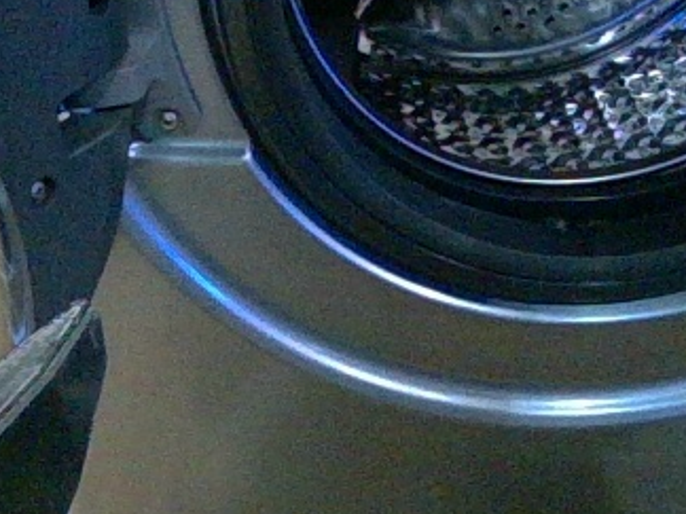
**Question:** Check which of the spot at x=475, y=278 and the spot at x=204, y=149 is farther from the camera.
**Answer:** The spot at x=475, y=278.

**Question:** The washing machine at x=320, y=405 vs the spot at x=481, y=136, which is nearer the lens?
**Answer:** The washing machine at x=320, y=405.

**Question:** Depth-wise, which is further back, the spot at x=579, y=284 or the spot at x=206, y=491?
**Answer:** The spot at x=206, y=491.

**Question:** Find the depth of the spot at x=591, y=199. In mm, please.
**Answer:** Roughly 488 millimetres.

